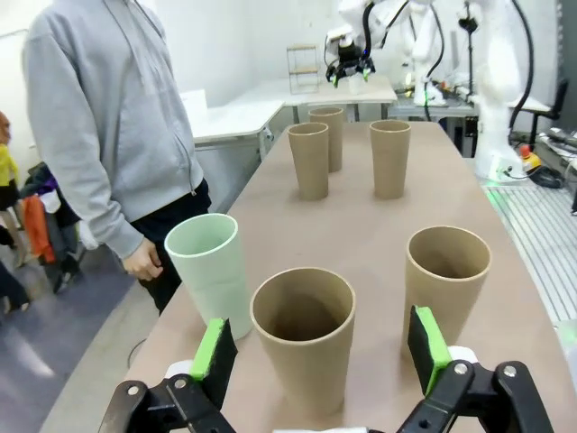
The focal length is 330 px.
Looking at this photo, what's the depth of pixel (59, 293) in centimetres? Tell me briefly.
From the lens, pixel (59, 293) is about 192.0 cm away.
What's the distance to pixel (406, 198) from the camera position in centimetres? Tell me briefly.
Looking through the camera, pixel (406, 198) is about 69.5 cm away.
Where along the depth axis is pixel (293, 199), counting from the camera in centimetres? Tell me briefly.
The camera sees pixel (293, 199) at a depth of 74.8 cm.
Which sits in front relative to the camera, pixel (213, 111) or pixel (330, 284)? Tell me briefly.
Depth-wise, of pixel (213, 111) and pixel (330, 284), the nearer is pixel (330, 284).
